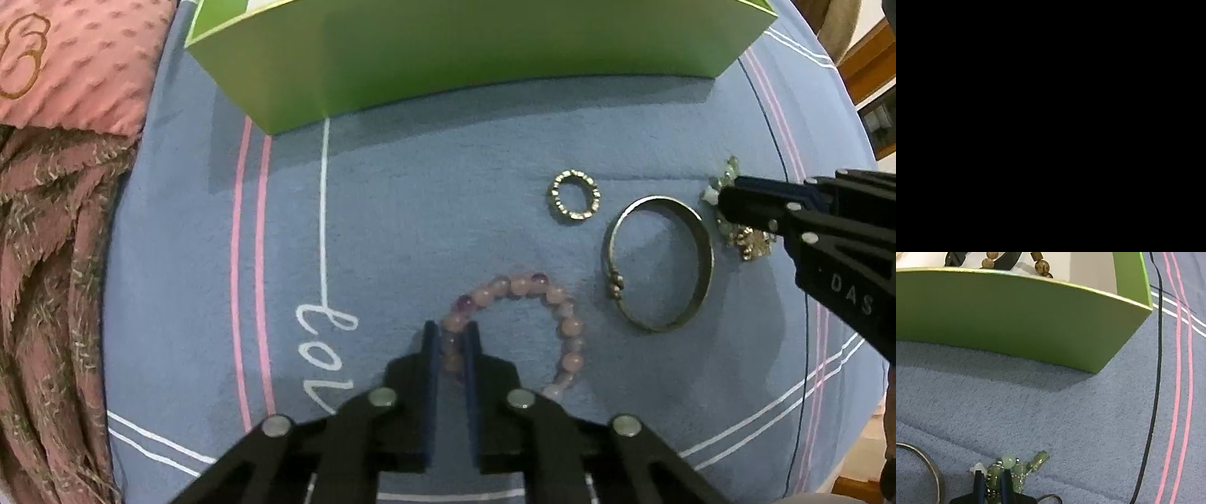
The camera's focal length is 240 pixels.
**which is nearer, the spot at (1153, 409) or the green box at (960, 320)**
The green box at (960, 320).

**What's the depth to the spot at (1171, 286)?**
0.215 metres.

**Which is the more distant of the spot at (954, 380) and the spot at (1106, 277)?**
The spot at (1106, 277).

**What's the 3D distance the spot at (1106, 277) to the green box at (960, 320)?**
0.136 metres.

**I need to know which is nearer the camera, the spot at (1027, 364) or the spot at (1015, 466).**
The spot at (1015, 466).

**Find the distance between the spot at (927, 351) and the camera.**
0.146 metres.

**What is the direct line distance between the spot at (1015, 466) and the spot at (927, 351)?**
0.097 metres.

